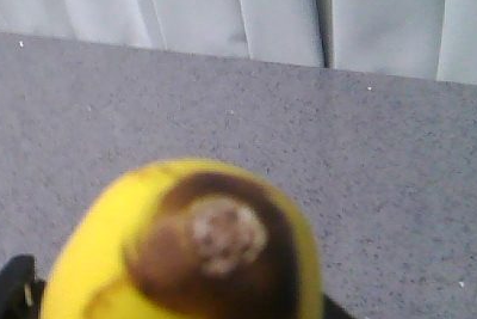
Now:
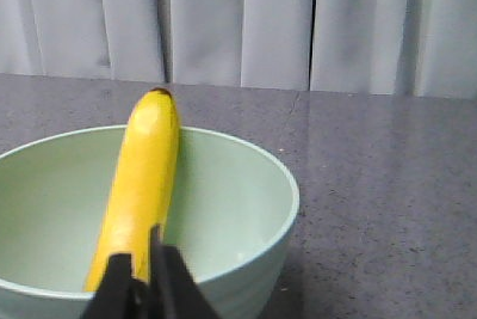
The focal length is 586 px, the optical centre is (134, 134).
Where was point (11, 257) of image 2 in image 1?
out of view
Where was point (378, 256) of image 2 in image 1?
out of view
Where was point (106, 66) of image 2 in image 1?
[242, 43]
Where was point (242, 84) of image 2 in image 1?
[440, 76]
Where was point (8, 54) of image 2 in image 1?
[123, 23]
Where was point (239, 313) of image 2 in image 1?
out of view
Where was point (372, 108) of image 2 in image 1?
out of view
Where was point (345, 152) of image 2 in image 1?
out of view
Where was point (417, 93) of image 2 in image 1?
out of view
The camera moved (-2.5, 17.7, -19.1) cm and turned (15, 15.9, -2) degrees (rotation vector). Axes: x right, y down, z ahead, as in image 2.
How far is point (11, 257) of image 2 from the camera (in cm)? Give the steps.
Match in image 1: out of view, so can't triangulate
Depth by eye: about 37.6 cm
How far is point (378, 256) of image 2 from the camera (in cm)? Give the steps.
Match in image 1: out of view, so can't triangulate
Depth by eye: about 42.8 cm
